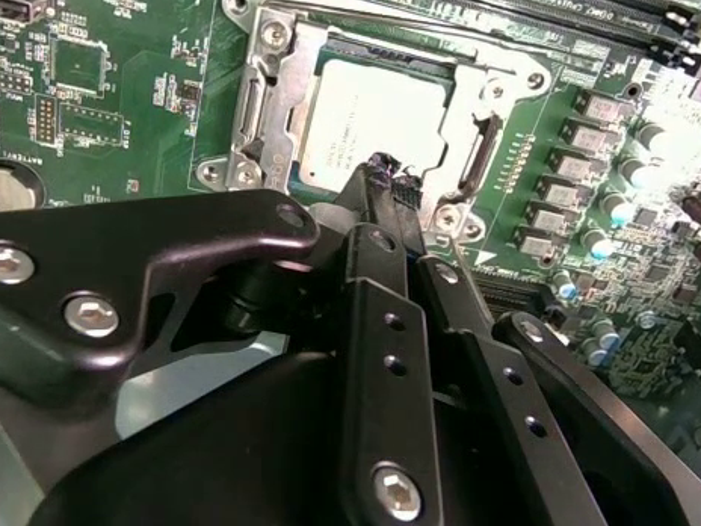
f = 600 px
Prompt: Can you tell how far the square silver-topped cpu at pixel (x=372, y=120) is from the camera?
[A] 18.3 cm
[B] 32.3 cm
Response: A

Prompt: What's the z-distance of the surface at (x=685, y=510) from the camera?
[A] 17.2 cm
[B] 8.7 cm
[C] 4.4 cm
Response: B

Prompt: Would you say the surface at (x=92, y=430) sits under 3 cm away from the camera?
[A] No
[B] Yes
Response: A

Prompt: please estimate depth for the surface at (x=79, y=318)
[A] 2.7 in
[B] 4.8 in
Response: A

